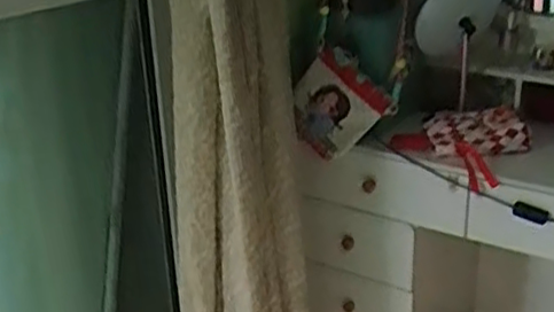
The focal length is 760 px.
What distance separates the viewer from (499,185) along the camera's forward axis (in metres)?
1.32

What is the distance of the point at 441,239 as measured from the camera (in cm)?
154.9

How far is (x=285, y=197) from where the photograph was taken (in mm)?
1365

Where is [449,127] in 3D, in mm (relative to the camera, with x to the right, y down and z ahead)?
(339, -55, 1485)

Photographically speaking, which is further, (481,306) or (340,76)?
(481,306)

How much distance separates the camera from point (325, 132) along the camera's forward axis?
145.3 centimetres

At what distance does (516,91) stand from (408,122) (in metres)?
0.24

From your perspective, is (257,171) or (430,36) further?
(430,36)

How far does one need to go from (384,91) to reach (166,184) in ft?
1.49

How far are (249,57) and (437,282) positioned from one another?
2.358 ft

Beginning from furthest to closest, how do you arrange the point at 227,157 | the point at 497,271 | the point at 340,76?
the point at 497,271 > the point at 340,76 > the point at 227,157

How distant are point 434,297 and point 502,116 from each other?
0.48 m

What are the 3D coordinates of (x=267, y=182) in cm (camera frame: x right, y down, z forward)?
(-1.6, 4.7, 132.9)

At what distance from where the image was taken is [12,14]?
1101mm

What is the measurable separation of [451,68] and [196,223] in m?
0.59

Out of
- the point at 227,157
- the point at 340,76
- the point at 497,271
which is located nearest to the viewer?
the point at 227,157

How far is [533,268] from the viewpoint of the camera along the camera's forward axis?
1.78m

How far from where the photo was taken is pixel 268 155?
1319mm

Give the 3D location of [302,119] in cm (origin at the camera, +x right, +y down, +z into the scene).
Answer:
(4.8, -6.8, 143.2)

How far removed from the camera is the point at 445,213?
1.45 metres

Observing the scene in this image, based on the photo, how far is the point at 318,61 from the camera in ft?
4.80

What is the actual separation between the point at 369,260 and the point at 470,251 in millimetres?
252

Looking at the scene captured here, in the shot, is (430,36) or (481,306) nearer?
(430,36)
